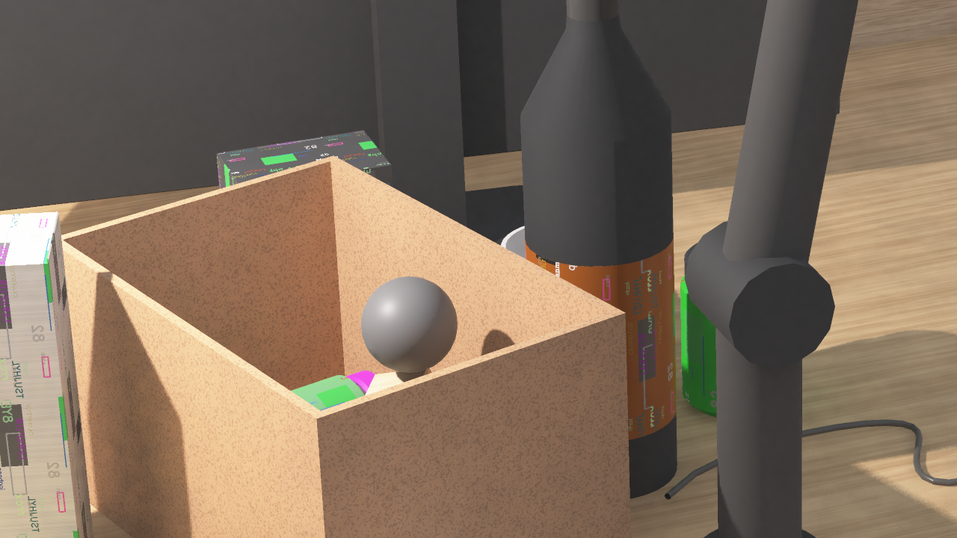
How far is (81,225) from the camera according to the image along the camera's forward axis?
224.2cm

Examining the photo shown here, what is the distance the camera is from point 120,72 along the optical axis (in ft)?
6.765

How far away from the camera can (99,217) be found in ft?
7.394

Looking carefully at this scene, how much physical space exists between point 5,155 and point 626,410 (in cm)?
57.7

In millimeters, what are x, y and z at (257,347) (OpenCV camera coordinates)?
(-138, 49, 1898)

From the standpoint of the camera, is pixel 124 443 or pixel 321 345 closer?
pixel 124 443

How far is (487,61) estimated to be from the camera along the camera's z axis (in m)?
2.113

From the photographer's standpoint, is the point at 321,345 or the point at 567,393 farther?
the point at 321,345

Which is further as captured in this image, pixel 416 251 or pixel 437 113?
pixel 437 113

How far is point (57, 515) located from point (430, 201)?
1.599 ft

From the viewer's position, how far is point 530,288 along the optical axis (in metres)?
1.729

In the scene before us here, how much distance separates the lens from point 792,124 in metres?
1.566

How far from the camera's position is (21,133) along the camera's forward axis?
206.5 cm

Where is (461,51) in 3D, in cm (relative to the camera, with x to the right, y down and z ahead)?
(-1.2, -15.1, 210.6)

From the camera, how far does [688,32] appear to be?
7.003ft

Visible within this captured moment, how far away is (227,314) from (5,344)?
232 millimetres

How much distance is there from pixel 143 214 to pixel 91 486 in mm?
169
